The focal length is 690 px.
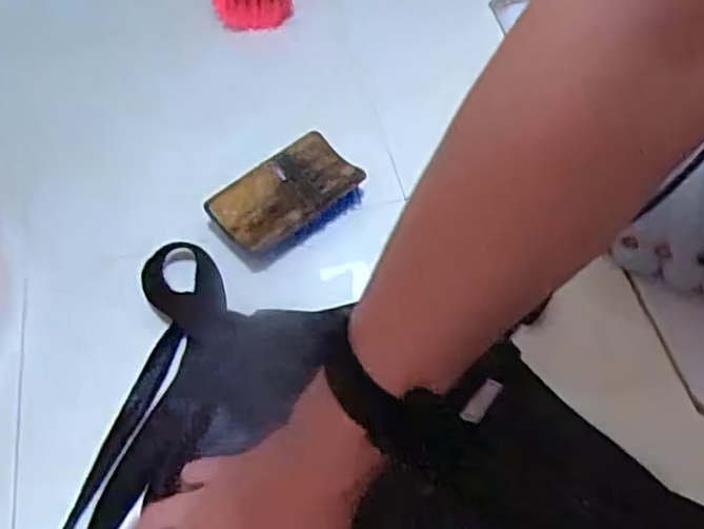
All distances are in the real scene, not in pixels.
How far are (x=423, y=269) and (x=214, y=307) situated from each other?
0.795ft

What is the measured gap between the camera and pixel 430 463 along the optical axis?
0.427 metres

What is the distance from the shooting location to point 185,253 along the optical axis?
53.3 cm

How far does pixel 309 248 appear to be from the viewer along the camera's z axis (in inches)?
21.21

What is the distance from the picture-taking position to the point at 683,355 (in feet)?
1.580

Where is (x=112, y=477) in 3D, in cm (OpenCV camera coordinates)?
(-15.2, 13.5, 44.0)

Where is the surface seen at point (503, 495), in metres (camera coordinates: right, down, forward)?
(0.092, 0.140, 0.419)

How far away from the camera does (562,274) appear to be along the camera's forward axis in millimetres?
272

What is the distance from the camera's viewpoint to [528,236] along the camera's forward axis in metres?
0.265

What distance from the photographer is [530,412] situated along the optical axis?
17.32 inches

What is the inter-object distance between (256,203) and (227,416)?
0.527ft

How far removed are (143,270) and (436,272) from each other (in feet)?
0.952

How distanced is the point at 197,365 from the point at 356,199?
183mm

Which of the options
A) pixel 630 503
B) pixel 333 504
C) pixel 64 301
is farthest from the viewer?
pixel 64 301

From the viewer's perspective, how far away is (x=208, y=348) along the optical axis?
47.8cm

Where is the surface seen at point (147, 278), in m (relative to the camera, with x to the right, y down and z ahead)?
(-0.148, 0.010, 0.502)

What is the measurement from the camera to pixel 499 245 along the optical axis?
0.888 feet

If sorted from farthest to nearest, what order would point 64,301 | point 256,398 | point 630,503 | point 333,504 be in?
point 64,301 → point 256,398 → point 630,503 → point 333,504

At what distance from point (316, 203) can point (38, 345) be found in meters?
0.226

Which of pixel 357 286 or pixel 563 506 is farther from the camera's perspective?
pixel 357 286

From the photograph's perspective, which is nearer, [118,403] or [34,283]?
[118,403]

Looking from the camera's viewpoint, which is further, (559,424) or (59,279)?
(59,279)
